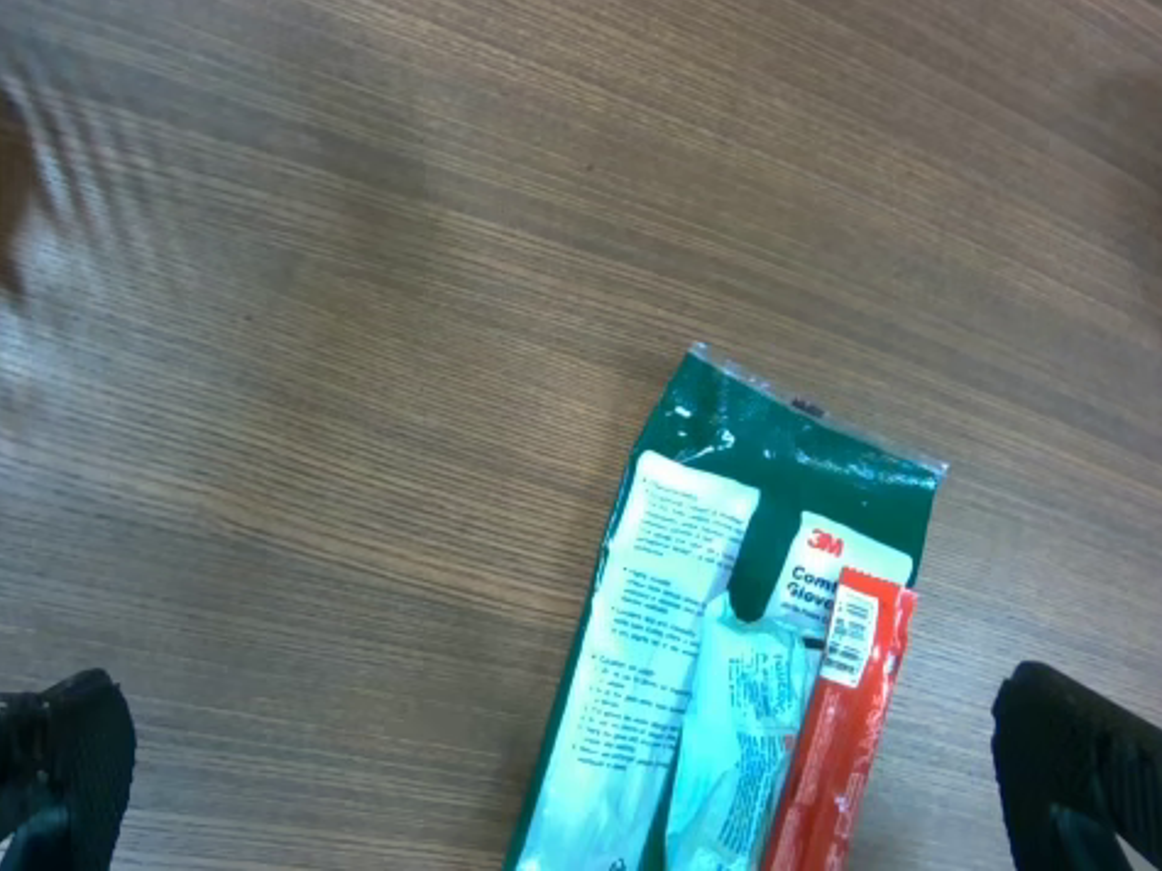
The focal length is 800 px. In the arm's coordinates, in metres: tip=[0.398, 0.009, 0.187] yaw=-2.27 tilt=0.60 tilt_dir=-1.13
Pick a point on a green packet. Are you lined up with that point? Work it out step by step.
Green packet: pixel (766, 502)
Spot straight below the gripper: (428, 567)
Offset right in the image: about 0.131 m
Offset up in the image: about 0.025 m
Image right, in the arm's axes = (cos(yaw), sin(yaw)) = (cos(-2.27), sin(-2.27)) = (-0.644, -0.765)
Image up, in the arm's axes = (-sin(yaw), cos(yaw)) = (0.765, -0.644)
Move = offset right * image right + offset up * image up = 0.131 * (-0.644, -0.765) + 0.025 * (0.765, -0.644) = (-0.065, -0.116) m
Goal = tip + move = (0.398, 0.009) + (-0.065, -0.116) = (0.333, -0.107) m
Distance to move = sqrt((-0.065)^2 + (-0.116)^2) = 0.133 m
Lined up (within 0.02 m)? 0.133 >= 0.02, so no
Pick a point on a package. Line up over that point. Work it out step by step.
Package: pixel (877, 603)
Spot straight below the gripper: (428, 567)
Offset right in the image: about 0.179 m
Offset up in the image: about -0.015 m
Image right, in the arm's axes = (cos(yaw), sin(yaw)) = (cos(-2.27), sin(-2.27)) = (-0.644, -0.765)
Image up, in the arm's axes = (-sin(yaw), cos(yaw)) = (0.765, -0.644)
Move = offset right * image right + offset up * image up = 0.179 * (-0.644, -0.765) + (-0.015) * (0.765, -0.644) = (-0.127, -0.127) m
Goal = tip + move = (0.398, 0.009) + (-0.127, -0.127) = (0.271, -0.118) m
Distance to move = sqrt((-0.127)^2 + (-0.127)^2) = 0.180 m
Already lined up (within 0.02 m)? 0.180 >= 0.02, so no
